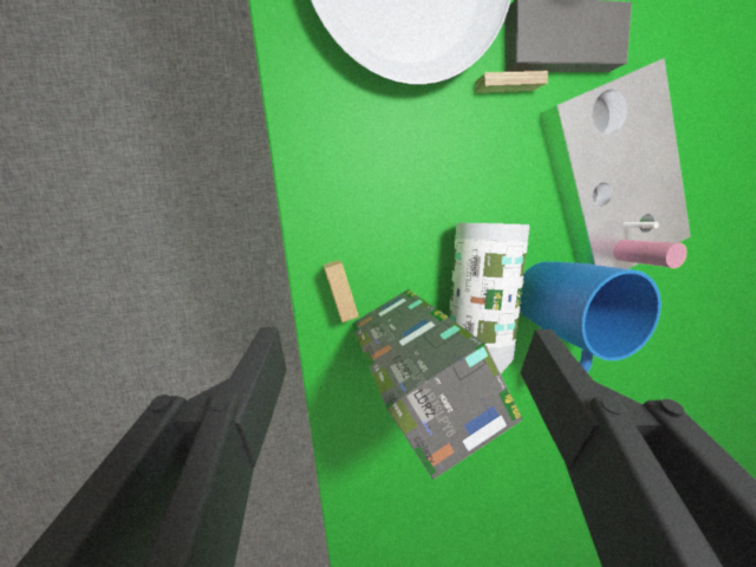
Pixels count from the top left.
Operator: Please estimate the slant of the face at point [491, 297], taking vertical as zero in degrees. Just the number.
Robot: 70
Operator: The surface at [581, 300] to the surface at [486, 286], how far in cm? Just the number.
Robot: 8.3
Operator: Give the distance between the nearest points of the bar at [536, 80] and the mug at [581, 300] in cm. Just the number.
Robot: 18.4
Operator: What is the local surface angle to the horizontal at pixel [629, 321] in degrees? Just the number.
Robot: 89
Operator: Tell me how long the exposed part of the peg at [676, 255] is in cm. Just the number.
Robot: 5.7
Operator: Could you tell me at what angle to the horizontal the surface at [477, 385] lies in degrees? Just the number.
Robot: 0
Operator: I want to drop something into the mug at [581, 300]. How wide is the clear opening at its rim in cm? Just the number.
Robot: 8.0
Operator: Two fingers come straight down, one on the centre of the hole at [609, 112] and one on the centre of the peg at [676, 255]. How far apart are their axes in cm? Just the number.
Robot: 15.1
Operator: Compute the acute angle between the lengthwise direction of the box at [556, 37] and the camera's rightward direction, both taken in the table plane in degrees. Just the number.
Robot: 5
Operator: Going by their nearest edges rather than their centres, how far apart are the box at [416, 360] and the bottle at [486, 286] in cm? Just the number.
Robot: 0.5
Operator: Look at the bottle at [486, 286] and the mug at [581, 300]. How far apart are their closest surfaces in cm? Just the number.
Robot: 2.3
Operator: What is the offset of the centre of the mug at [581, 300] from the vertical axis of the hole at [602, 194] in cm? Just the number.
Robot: 12.0
